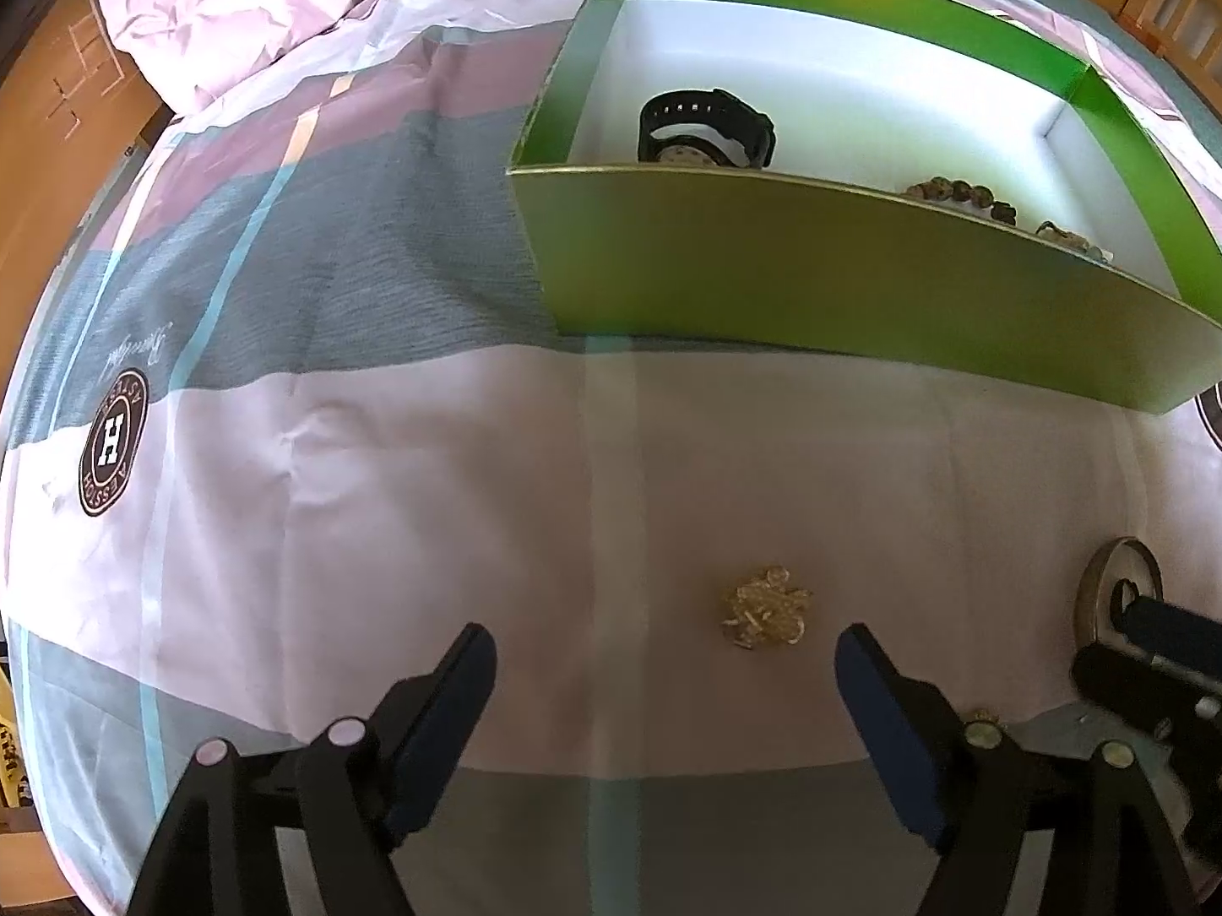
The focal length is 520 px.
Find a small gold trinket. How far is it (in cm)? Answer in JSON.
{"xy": [763, 608], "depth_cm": 12.8}
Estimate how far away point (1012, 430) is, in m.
0.153
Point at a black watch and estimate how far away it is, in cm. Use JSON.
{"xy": [716, 108], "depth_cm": 17.5}
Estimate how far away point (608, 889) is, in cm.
11.6
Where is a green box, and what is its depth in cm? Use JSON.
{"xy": [787, 257], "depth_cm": 11.6}
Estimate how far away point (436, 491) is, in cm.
14.5
